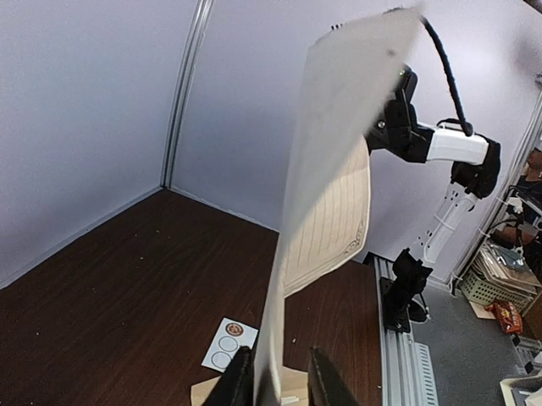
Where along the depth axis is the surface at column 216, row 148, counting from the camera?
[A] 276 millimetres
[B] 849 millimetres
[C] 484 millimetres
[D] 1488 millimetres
[B]

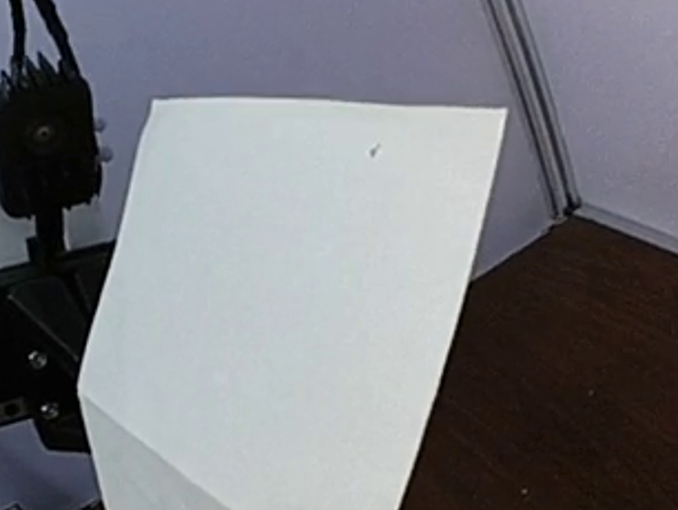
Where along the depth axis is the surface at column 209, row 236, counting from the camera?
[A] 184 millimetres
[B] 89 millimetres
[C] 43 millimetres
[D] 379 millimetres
[A]

